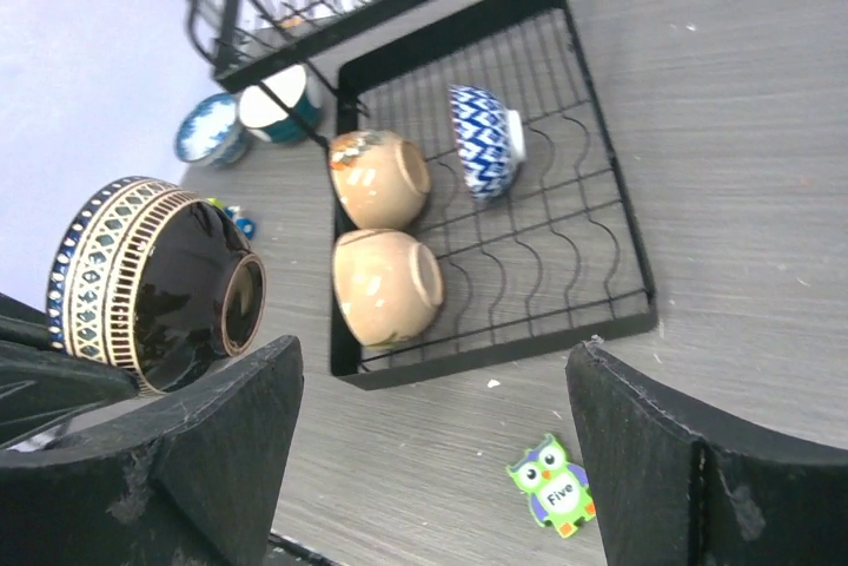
<question>Out of the owl block at 551,480 and the dish rack, which is closer in?</question>
<answer>owl block</answer>
<question>Let me know the depth of the tan bowl at 385,268. Answer in cm.</question>
<answer>42.7</answer>
<question>Tell me the distance from the camera to the blue-patterned white bowl at 485,123. Answer in cm.</question>
<answer>44.8</answer>
